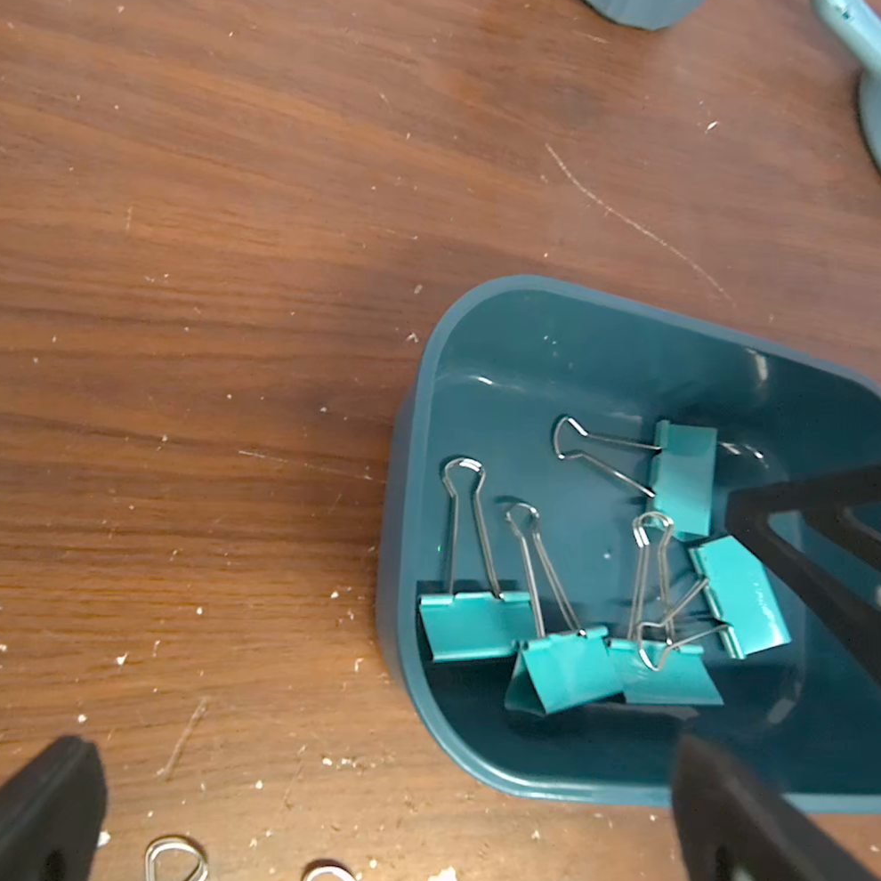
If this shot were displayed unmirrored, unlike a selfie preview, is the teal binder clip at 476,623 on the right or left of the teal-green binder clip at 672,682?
Left
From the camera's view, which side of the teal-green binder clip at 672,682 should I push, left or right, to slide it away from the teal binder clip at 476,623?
Left
